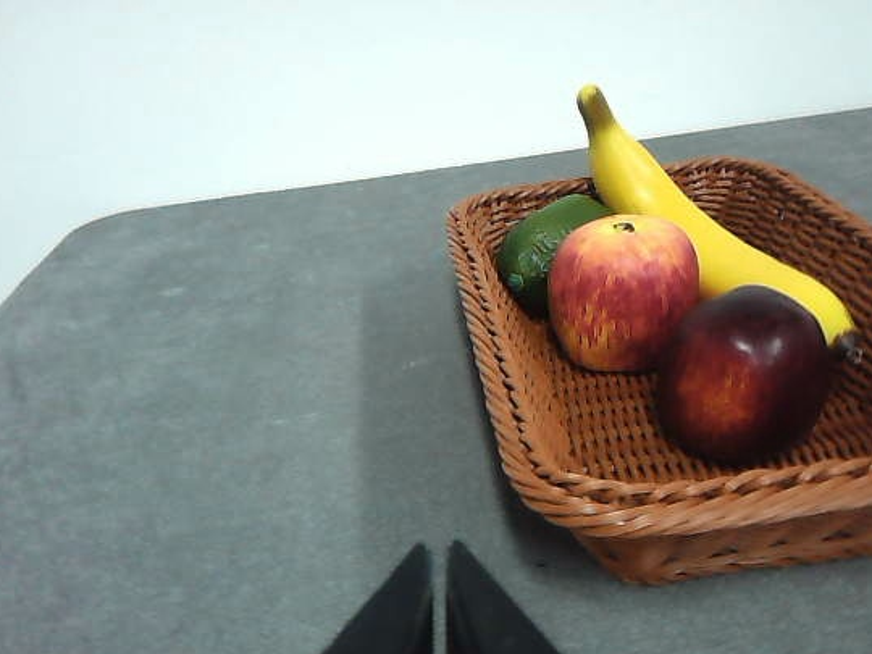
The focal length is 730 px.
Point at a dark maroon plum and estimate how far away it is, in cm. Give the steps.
Pixel: (742, 373)
Edge pixels: (704, 458), (784, 297)
Span in the image = sqrt((784 - 704)**2 + (458 - 297)**2) = 180 px
Actual span ~ 6.7 cm
Depth = focal length * actual span / span in the image = 730 * 6.7 / 180 = 27.2 cm
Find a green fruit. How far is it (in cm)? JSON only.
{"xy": [541, 244], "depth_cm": 38.4}
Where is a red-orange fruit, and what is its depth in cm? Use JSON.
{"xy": [622, 289], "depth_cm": 31.9}
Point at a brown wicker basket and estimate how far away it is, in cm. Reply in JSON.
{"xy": [687, 501], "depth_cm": 20.8}
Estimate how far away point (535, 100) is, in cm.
68.5
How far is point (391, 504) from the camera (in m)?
0.310
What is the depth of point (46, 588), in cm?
29.0
